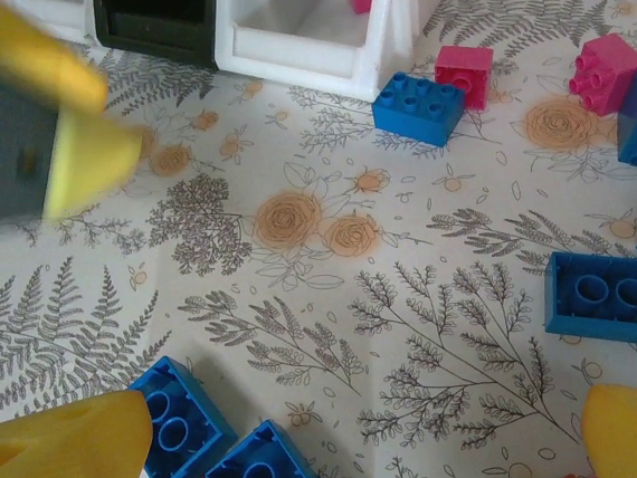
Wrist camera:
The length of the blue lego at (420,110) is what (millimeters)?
About 51 mm.

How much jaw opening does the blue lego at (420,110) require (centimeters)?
About 3.5 cm.

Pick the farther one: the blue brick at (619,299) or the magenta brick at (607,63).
The magenta brick.

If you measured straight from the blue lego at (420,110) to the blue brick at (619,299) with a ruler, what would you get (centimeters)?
About 14.7 cm.

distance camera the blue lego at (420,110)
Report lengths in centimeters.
About 25.7 cm.

